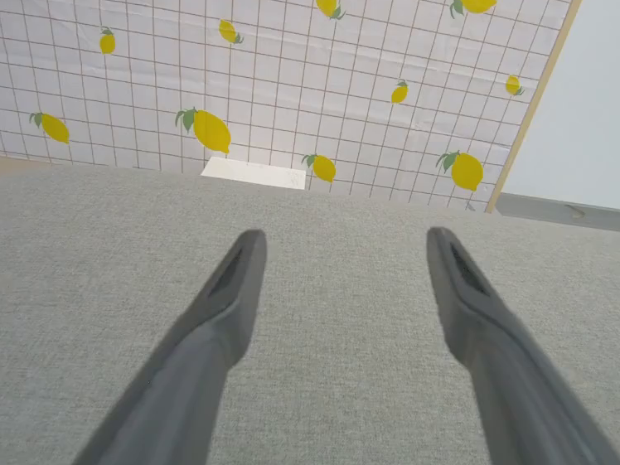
Check whether the point at <56, 211> lies at a greater depth than the point at <559, 142>. Return a boolean.
false
The point at <396, 405> — depth?
226 mm
What's the depth to the point at <330, 150>?
929 mm
Which sits closer to the camera, the point at <562, 17> or the point at <406, 227>, in this frame?
the point at <406, 227>
